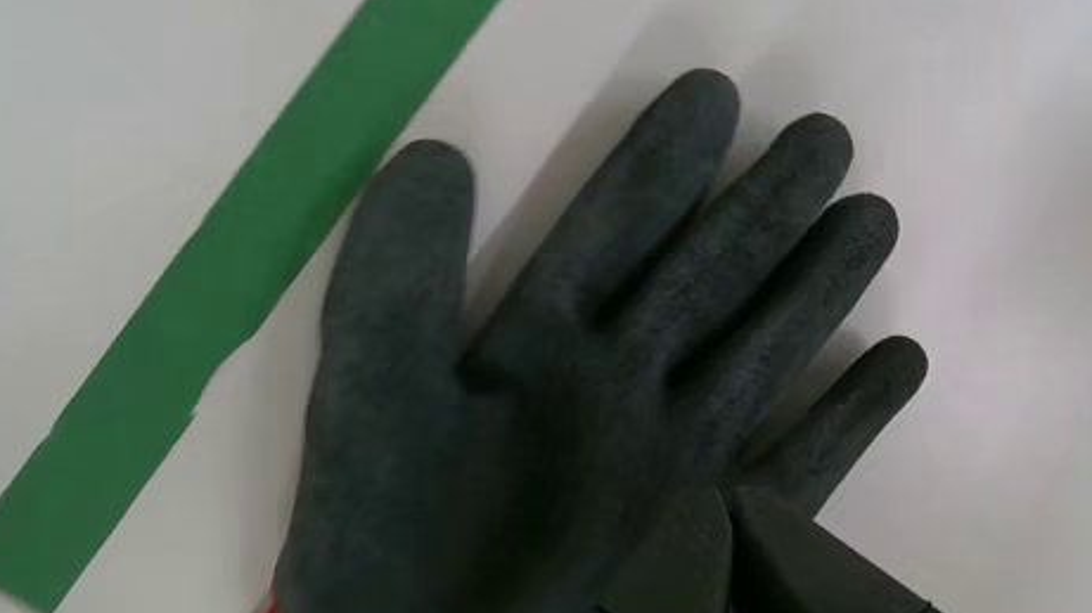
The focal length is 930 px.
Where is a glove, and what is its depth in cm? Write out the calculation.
Location: (548, 415)
Edge pixels: (292, 516), (826, 204)
Size in the image = √((826 − 292)² + (516 − 204)²) = 618 px
True size ≈ 14.8 cm
Distance from the camera = focal length × true size / size in the image = 930 × 14.8 / 618 = 22.3 cm
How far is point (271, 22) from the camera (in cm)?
22.0
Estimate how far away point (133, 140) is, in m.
0.22
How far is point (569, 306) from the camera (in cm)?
21.5
